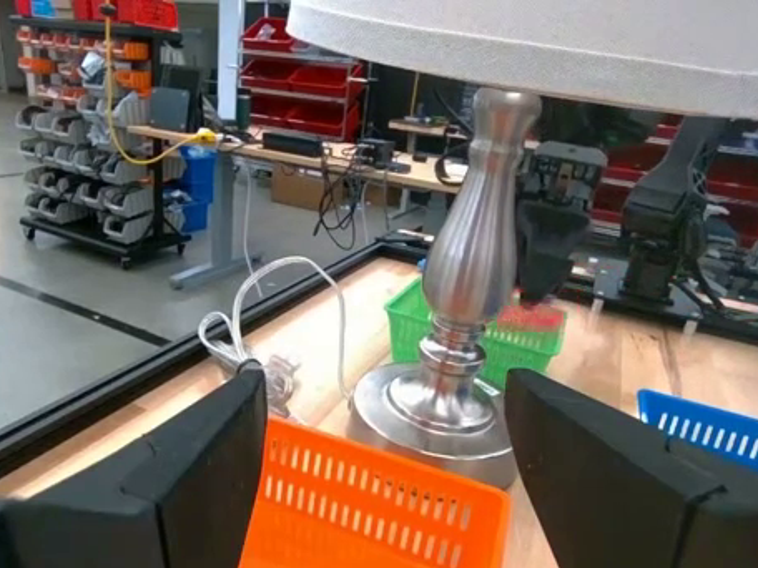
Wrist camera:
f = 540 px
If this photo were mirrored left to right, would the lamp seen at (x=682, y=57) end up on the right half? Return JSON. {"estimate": "no"}
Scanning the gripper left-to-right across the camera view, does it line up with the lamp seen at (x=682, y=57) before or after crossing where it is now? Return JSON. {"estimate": "after"}
